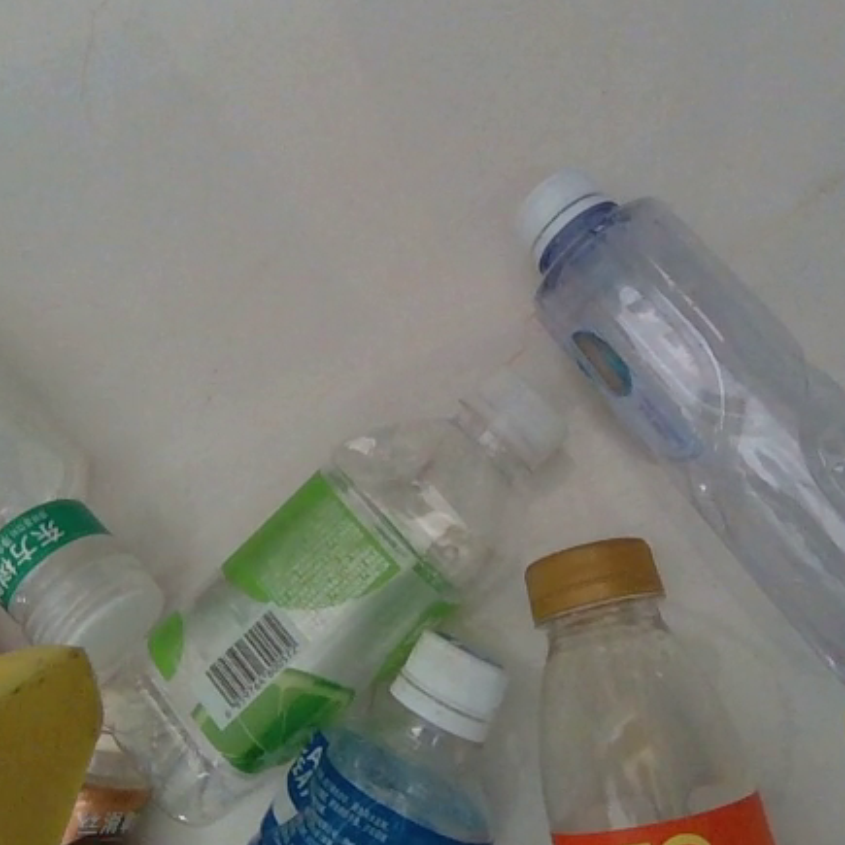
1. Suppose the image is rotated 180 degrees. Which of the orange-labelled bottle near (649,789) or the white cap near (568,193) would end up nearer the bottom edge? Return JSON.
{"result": "the white cap"}
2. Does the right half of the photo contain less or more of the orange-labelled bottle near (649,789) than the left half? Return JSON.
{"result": "more"}
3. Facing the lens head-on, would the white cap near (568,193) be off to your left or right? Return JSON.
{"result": "left"}
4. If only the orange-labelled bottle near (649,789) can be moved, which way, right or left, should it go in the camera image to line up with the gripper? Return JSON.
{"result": "left"}
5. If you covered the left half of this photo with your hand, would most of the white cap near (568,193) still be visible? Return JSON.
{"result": "yes"}
